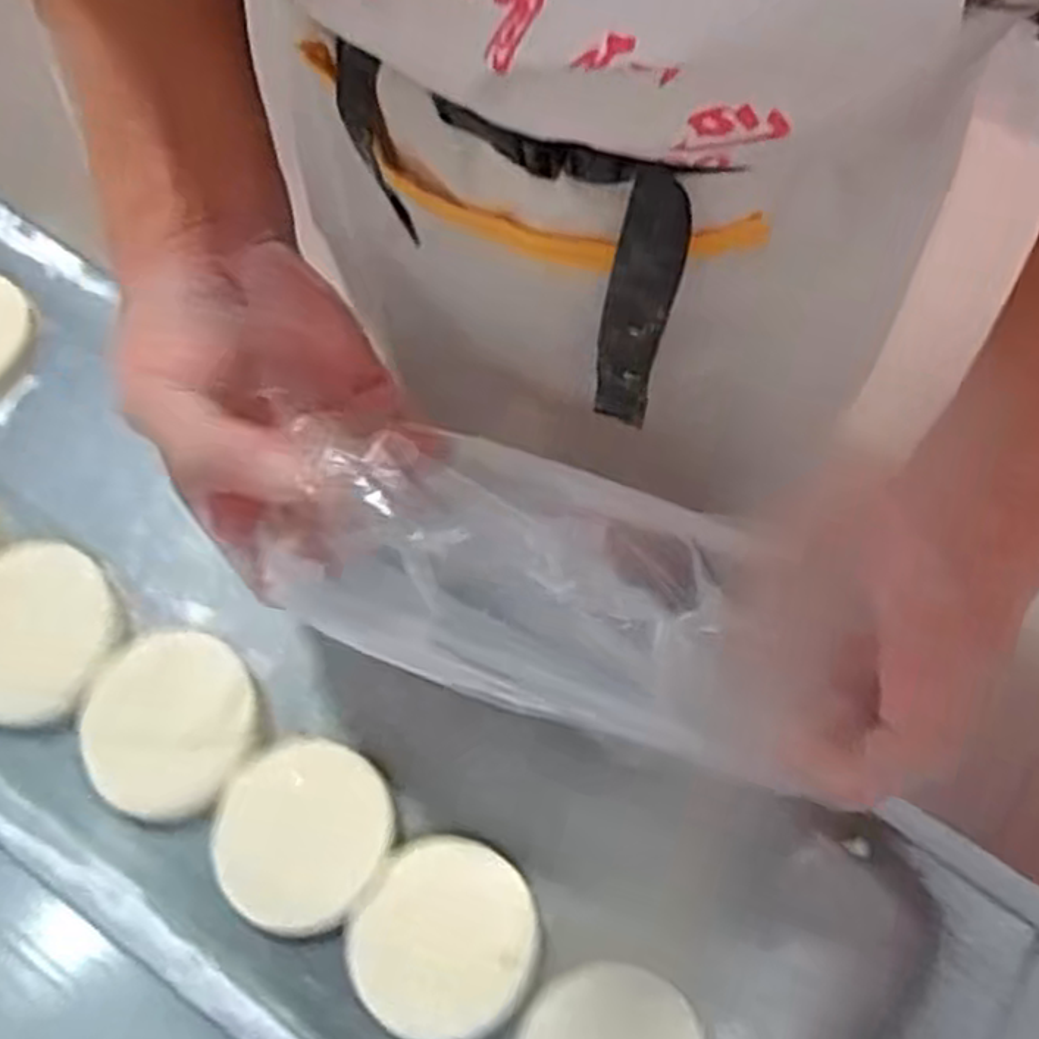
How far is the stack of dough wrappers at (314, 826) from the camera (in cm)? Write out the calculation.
Opposite edges: (299, 737), (299, 940)
Real size ≈ 10.0 cm
Apparent size = 940 − 737 = 203 px
Focal length ≈ 1010 px
Distance = focal length × real size ÷ apparent size = 1010 × 10.0 ÷ 203 = 49.8 cm
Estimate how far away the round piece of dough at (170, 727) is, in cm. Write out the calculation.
Opposite edges: (166, 629), (166, 826)
Real size ≈ 10.1 cm
Apparent size = 826 − 629 = 197 px
Distance = focal length × real size ÷ apparent size = 1010 × 10.1 ÷ 197 = 51.8 cm
